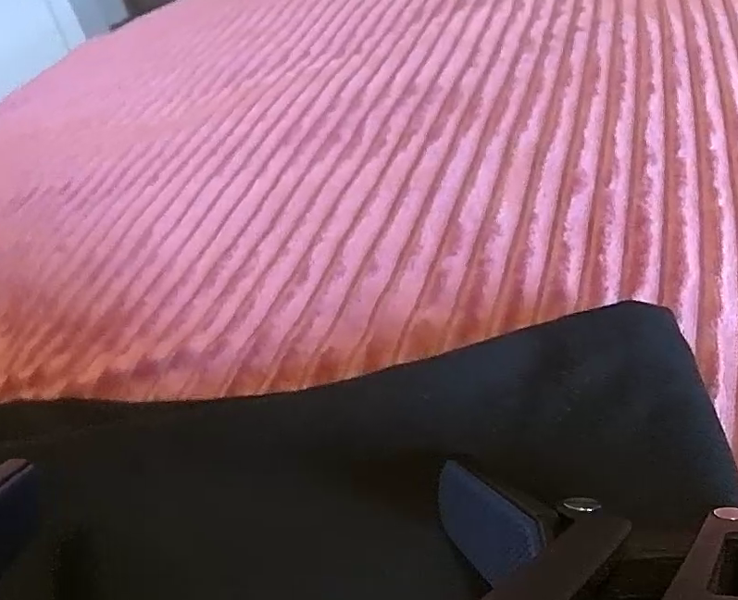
- How much distance separates the camera from the surface at column 223, row 207, in cm? Return JSON.
- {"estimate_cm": 27}
- closest to cam between the surface at column 674, row 288 and the surface at column 566, row 24? Return JSON.
- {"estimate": "surface at column 674, row 288"}
- Please determine how far apart the surface at column 674, row 288 and the surface at column 644, row 560 are. [cm] Return JSON.
- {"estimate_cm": 13}
- What's the range from the camera to the surface at column 644, row 560, in cm? Return JSON.
- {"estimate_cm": 8}
